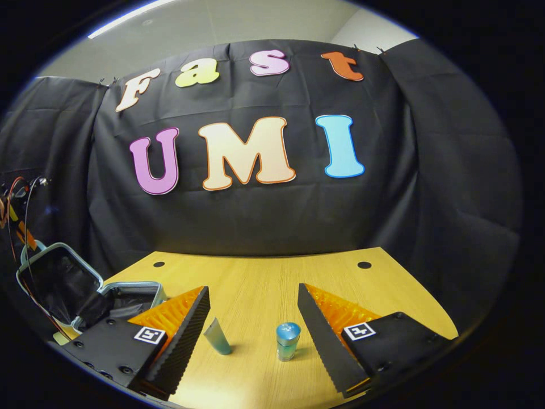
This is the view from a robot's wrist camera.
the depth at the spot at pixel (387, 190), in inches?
Measured from the camera, the spot at pixel (387, 190) is 28.7in away.

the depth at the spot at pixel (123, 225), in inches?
Measured from the camera, the spot at pixel (123, 225) is 27.3in away.

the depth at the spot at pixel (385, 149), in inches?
Measured from the camera, the spot at pixel (385, 149) is 27.5in away.

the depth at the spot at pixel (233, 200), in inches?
Measured from the camera, the spot at pixel (233, 200) is 26.9in away.

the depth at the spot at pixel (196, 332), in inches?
Measured from the camera, the spot at pixel (196, 332) is 3.4in away.

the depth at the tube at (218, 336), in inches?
Measured from the camera, the tube at (218, 336) is 9.1in away.

